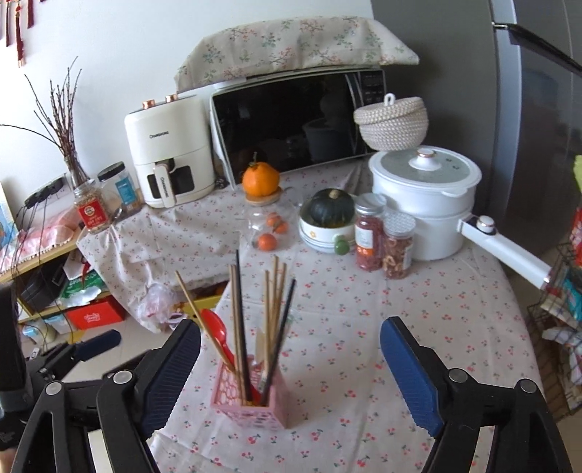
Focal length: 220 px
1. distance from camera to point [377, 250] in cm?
49.8 cm
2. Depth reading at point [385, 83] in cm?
60.5 cm
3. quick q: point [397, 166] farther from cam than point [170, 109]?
nope
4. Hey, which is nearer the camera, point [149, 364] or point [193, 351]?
point [149, 364]
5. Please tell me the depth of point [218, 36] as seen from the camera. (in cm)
44.1 cm
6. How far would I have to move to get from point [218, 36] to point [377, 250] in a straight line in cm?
57.5 cm
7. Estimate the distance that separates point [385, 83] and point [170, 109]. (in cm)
57.8 cm
